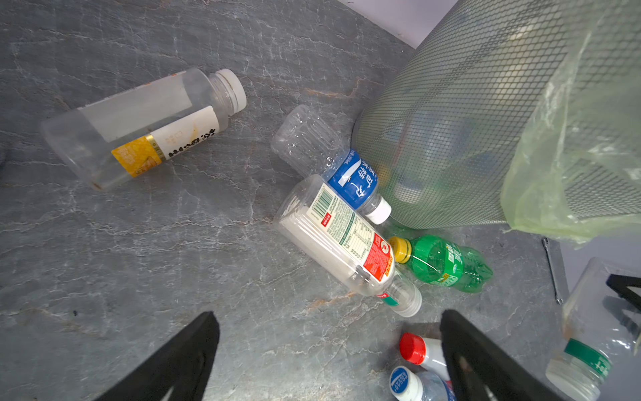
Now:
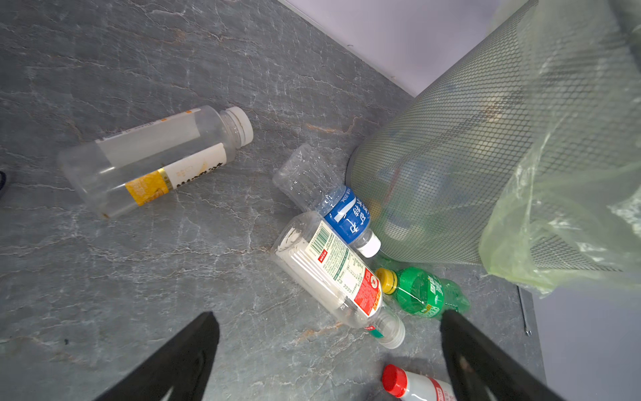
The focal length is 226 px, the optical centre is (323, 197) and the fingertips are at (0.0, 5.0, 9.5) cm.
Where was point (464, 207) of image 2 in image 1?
[481, 153]
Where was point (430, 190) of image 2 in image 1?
[441, 141]
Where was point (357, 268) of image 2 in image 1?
[366, 232]
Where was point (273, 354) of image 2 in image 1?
[283, 324]
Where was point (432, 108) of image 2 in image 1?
[441, 46]
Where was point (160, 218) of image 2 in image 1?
[158, 191]
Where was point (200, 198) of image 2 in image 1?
[197, 170]
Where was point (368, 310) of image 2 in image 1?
[379, 276]
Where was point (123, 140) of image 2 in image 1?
[106, 106]
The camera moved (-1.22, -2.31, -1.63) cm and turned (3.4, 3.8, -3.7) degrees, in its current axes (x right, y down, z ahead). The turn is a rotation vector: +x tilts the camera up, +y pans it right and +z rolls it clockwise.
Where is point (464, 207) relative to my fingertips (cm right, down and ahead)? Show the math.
In image 1: (481, 153)
Lens distortion: small, but non-square pixels can throw off triangulation
Estimated depth ≈ 20.9 cm
Right of the camera = (x - centre x) × depth / focal length = (464 - 323) × 20.9 / 226 = 13.0 cm
Down from the camera = (y - centre y) × depth / focal length = (207 - 197) × 20.9 / 226 = 0.9 cm
Offset = (right, down, depth) - fingertips = (13.0, 0.9, 20.9) - (0.0, 5.0, 9.5) = (13.0, -4.1, 11.4) cm
Between the fingers? no
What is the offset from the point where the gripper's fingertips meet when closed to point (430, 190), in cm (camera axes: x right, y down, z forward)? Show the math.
In image 1: (441, 141)
Lens distortion: small, but non-square pixels can throw off triangulation
Estimated depth ≈ 23.3 cm
Right of the camera = (x - centre x) × depth / focal length = (430 - 323) × 23.3 / 226 = 11.0 cm
Down from the camera = (y - centre y) × depth / focal length = (190 - 197) × 23.3 / 226 = -0.7 cm
Offset = (right, down, depth) - fingertips = (11.0, -0.7, 23.3) - (0.0, 5.0, 9.5) = (11.0, -5.7, 13.8) cm
Between the fingers? no
